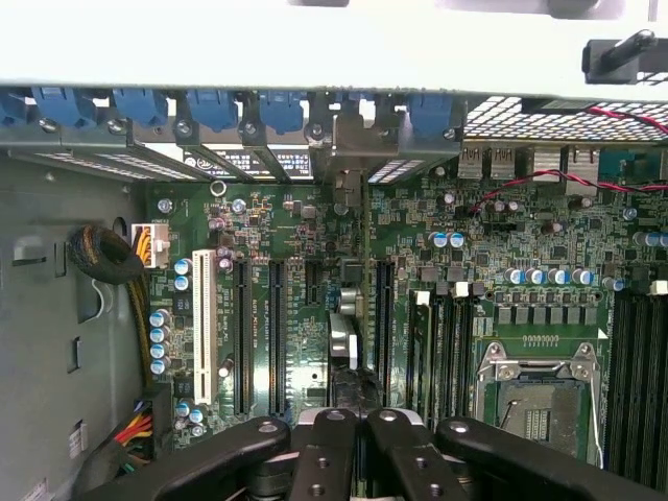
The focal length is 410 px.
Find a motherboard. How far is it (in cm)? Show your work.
Pixel: (474, 303)
Opposite edges: (152, 301), (628, 323)
Apparent span = sqrt((628 - 152)^2 + (323 - 301)^2) = 477 px
Physical span: about 28.2 cm
Depth = focal length * physical span / apparent span = 410 * 28.2 / 477 = 24.2 cm
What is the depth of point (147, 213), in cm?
23.4
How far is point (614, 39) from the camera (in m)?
0.09
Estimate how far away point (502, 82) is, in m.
0.09
